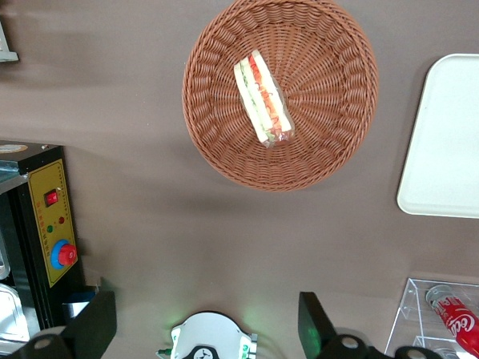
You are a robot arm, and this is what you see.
If the gripper moved a little to the left in this view, would it get closer to the sandwich? no
Should a person facing the camera turn right to look at the round reddish-brown wicker basket at <327, 96>? no
If someone wants the gripper to touch the sandwich, which way, right or left, should they move it in the camera's view? right
